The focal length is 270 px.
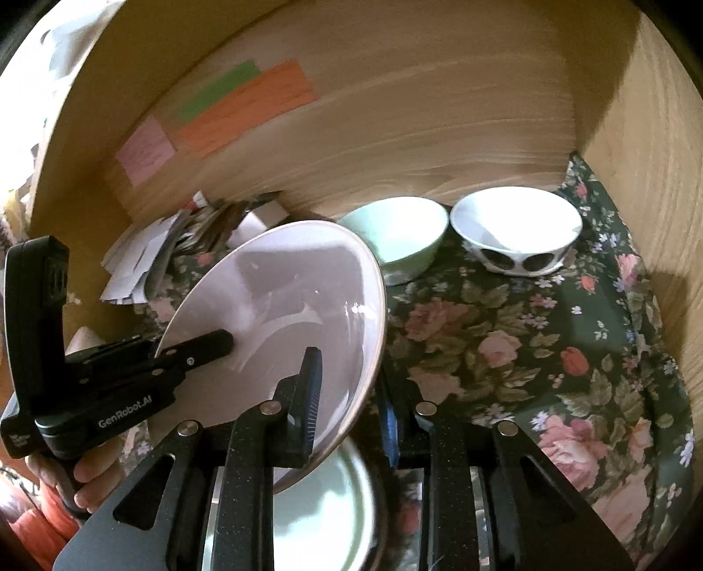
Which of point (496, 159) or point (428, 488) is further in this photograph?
point (496, 159)

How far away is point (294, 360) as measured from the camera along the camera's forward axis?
6.23 inches

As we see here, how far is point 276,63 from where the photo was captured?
0.748 feet

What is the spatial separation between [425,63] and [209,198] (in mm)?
374

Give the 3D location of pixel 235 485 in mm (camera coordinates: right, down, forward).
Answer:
(-26, 46, 48)

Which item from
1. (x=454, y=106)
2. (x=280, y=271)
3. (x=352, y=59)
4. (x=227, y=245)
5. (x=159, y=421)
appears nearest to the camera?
(x=159, y=421)

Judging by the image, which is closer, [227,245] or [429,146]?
[429,146]

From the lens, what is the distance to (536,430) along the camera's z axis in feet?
0.440

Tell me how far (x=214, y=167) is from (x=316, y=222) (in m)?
0.307

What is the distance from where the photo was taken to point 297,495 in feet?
0.534

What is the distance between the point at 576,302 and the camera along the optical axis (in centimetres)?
18.1

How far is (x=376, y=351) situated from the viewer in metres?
0.088

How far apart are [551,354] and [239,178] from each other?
435 millimetres

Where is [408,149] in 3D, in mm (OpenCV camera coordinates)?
(79, -172, 295)

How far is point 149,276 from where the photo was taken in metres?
0.286

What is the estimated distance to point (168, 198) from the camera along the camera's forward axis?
39.6 centimetres

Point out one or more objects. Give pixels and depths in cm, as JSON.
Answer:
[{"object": "dark floral cloth", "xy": [527, 352], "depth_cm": 18.1}, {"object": "mint green bowl", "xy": [396, 233], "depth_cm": 34.7}, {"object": "wooden back wall", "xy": [396, 110], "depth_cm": 26.0}, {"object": "pale pink plate", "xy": [281, 308], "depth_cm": 18.1}]

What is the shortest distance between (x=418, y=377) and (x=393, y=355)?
33mm
